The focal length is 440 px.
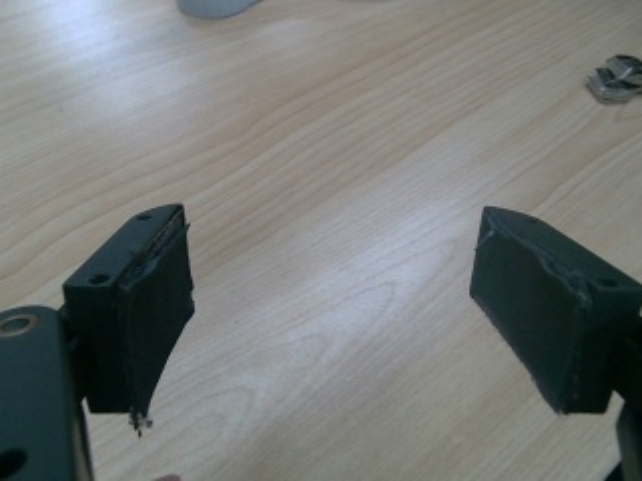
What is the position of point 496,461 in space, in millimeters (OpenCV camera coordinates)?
(62, 79, 156)

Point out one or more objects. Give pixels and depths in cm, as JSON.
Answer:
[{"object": "keys", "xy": [634, 79], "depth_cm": 26.5}]

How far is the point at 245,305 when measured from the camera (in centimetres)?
18.6

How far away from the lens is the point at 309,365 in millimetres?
173

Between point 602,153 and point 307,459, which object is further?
point 602,153

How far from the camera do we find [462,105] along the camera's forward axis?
264 millimetres

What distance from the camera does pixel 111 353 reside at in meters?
0.073

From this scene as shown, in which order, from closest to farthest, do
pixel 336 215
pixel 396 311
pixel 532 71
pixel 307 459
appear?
pixel 307 459, pixel 396 311, pixel 336 215, pixel 532 71

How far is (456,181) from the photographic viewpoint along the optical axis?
9.04 inches

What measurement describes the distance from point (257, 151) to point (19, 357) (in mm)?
188

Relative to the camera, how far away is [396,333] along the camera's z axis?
18.1cm

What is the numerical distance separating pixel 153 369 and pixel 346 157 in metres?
0.174

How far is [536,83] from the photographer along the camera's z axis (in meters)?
0.278

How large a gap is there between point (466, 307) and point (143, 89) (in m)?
0.225

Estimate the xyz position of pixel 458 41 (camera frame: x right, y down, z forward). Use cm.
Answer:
(9.4, -13.8, 30.2)

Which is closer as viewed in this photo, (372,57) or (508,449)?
(508,449)

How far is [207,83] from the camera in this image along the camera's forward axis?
0.885 ft

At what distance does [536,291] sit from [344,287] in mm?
111
